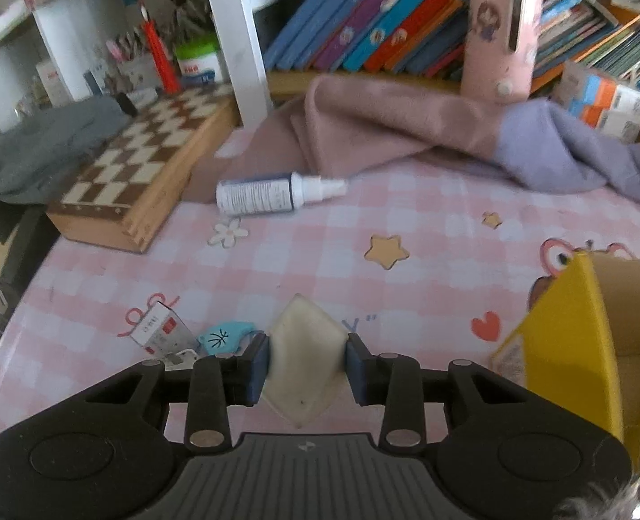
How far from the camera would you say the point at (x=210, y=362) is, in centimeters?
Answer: 9.0 centimeters
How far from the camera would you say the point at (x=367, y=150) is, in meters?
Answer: 0.318 meters
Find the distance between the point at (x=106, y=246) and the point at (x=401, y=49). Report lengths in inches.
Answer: 17.0 inches
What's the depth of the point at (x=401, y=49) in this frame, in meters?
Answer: 0.370 meters
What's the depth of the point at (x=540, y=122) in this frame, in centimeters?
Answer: 28.0 centimeters
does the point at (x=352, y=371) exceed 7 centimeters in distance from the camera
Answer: yes
